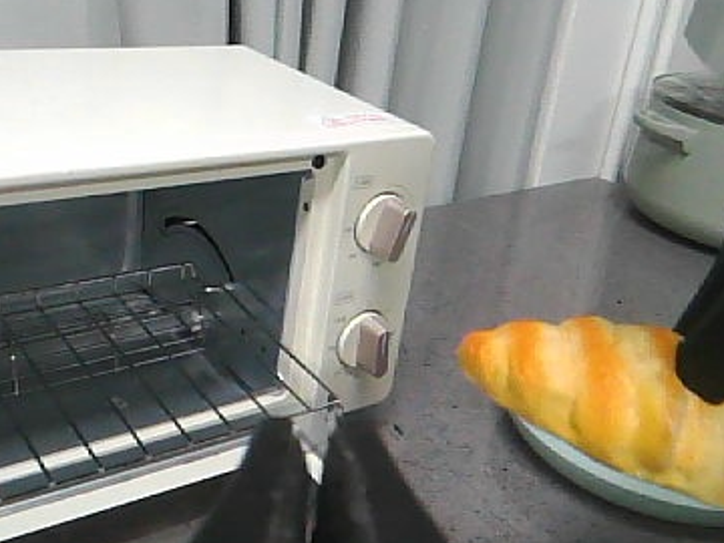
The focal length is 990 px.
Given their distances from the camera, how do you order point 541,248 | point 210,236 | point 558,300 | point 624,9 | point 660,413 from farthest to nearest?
1. point 624,9
2. point 541,248
3. point 558,300
4. point 210,236
5. point 660,413

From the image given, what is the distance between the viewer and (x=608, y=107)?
113.8 cm

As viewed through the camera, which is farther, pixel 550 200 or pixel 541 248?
pixel 550 200

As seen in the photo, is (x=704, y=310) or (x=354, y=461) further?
(x=704, y=310)

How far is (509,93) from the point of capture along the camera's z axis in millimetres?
1040

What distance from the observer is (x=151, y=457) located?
0.513 meters

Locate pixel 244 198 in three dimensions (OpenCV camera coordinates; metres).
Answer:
(-0.071, -0.044, 0.595)

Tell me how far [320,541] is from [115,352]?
0.529 meters

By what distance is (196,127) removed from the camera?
0.496 m

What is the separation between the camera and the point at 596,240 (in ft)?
3.282

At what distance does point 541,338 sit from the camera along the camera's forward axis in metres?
0.374

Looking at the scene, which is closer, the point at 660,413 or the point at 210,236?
the point at 660,413

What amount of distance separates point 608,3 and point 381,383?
0.629 m

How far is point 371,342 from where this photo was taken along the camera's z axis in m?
0.570

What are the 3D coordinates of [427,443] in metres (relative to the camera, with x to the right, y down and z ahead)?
(0.041, 0.108, 0.640)

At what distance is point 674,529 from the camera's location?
1.965 ft

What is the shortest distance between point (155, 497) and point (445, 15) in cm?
57.6

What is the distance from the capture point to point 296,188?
21.98 inches

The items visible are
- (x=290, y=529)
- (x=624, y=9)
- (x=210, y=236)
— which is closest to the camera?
(x=290, y=529)

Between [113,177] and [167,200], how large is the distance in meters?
0.223

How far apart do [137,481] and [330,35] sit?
1.587ft

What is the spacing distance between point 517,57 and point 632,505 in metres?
0.560

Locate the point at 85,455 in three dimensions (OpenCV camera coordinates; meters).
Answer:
(-0.140, 0.093, 0.504)
